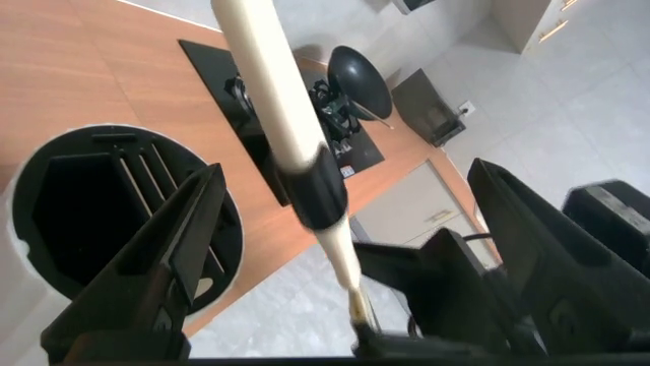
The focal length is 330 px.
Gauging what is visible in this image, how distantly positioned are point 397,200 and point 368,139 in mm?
881

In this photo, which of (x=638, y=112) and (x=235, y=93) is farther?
(x=638, y=112)

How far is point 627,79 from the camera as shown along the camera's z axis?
1.443 m

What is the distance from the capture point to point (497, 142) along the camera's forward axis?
66.38 inches

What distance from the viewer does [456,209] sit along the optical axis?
5.765 feet

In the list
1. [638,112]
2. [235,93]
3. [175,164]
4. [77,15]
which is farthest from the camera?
[638,112]

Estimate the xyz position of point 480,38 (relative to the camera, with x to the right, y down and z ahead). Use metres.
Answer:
(0.776, -0.743, 1.633)

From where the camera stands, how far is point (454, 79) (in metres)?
1.711

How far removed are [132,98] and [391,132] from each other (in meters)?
1.004

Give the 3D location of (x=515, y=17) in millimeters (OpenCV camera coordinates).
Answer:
(785, -699, 1348)

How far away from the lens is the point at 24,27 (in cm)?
41.0

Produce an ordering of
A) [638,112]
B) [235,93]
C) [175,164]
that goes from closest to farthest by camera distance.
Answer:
1. [175,164]
2. [235,93]
3. [638,112]

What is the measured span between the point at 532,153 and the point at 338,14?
4.101 ft

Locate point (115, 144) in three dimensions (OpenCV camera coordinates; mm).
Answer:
(-143, -29, 224)

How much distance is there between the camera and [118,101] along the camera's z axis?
1.493 feet

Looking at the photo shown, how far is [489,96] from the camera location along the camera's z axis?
1.662m

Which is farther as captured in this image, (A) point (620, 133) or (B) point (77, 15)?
(A) point (620, 133)

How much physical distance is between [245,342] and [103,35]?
114.1 centimetres

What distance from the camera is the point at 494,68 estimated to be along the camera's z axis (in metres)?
1.634

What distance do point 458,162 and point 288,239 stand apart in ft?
4.799

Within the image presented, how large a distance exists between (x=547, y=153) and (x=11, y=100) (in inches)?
75.04

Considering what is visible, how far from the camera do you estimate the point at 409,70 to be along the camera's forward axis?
167.8 cm
